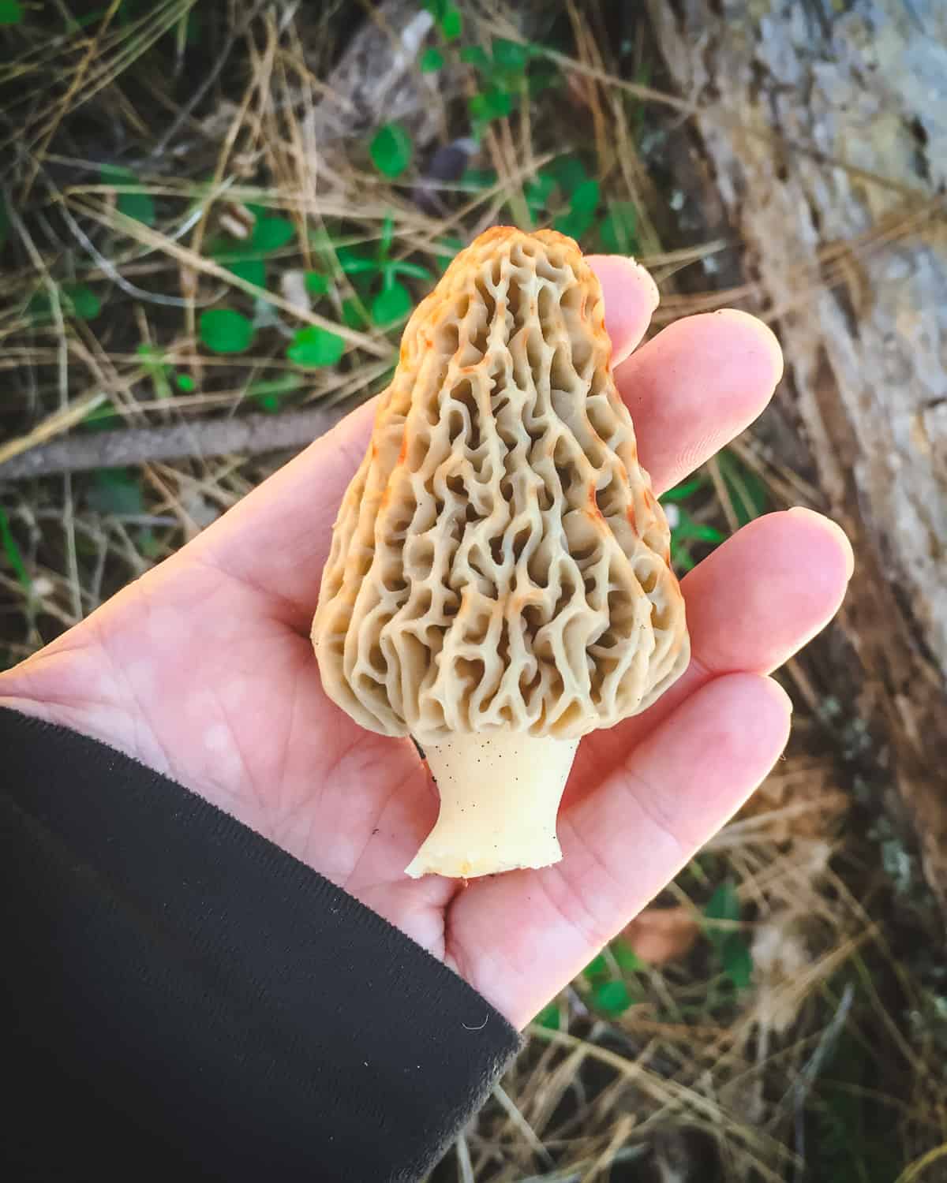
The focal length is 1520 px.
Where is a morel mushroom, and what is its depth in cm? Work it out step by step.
Position in the image: (502, 554)
Opposite edges: (483, 871), (516, 232)
Size in the image = √((516 − 483)² + (871 − 232)²) = 640 px
Real size ≈ 9.4 cm
Distance from the camera = focal length × real size ÷ size in the image = 1520 × 9.4 ÷ 640 = 22.3 cm
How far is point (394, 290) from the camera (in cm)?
30.4
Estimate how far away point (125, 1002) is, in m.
0.22
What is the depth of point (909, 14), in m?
0.28
